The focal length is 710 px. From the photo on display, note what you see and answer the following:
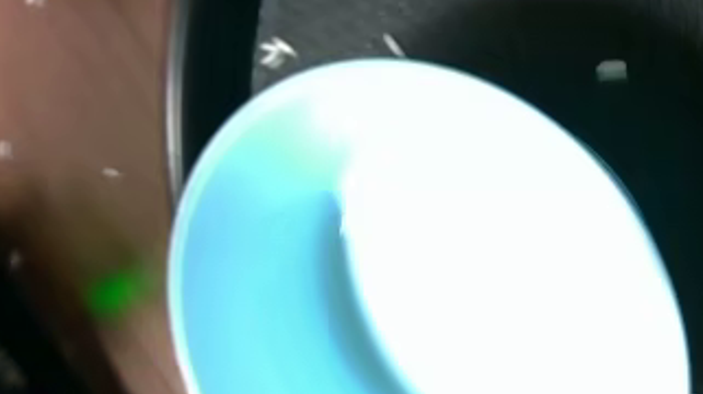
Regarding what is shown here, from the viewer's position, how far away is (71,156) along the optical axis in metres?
0.271

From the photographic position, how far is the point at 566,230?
168 millimetres

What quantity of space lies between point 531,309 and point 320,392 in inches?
2.42

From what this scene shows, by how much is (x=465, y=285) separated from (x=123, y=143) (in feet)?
0.435

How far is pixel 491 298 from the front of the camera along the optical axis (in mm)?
182

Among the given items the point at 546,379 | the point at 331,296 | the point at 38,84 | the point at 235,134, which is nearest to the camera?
the point at 235,134

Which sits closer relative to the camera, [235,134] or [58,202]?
[235,134]

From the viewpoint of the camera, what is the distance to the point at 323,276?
0.660 feet

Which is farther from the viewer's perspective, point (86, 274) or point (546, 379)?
point (86, 274)

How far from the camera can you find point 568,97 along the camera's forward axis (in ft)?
0.534

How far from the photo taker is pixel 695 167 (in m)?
0.149

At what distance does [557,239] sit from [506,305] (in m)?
0.023

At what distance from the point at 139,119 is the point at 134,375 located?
0.320 ft

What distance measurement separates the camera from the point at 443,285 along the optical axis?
18.9 cm

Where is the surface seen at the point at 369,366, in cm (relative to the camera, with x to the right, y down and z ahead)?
(0.5, 4.8, 20.1)

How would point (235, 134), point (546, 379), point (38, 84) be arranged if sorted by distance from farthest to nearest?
point (38, 84) > point (546, 379) > point (235, 134)

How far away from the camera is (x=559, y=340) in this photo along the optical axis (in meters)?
0.174

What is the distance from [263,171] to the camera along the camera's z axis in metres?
0.172

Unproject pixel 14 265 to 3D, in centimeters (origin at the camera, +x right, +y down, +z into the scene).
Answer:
(-13.1, 2.8, 30.3)

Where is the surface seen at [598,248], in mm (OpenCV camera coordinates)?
(59, 12, 164)

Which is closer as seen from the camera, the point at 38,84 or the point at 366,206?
the point at 366,206
